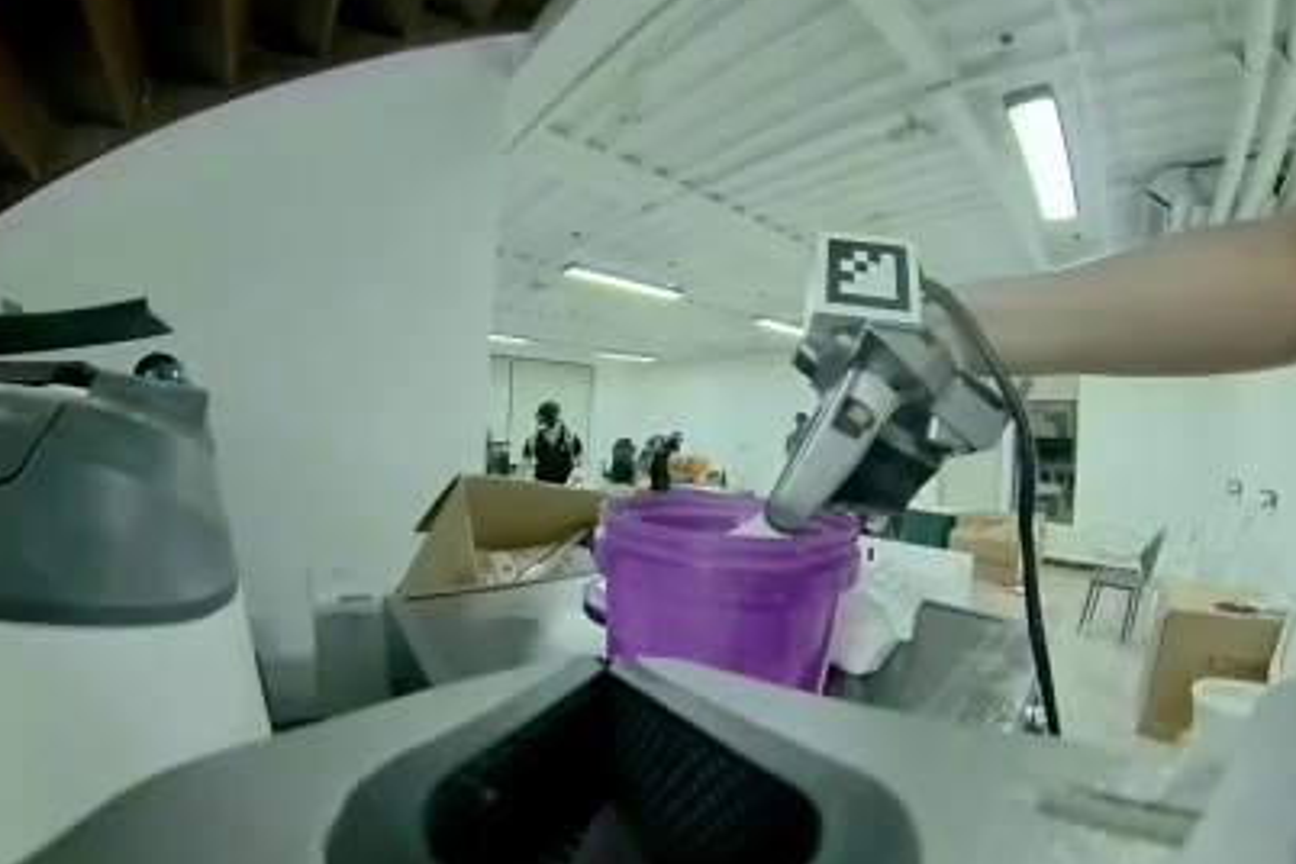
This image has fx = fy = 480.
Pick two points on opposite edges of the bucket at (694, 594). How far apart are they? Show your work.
Actual size ≈ 13.5 cm
Edges: (598, 562), (836, 604)
Size in the image = √((836 − 598)² + (604 − 562)²) = 242 px
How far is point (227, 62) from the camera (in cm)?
88.8
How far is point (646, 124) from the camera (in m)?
2.239
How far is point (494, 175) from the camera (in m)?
1.563
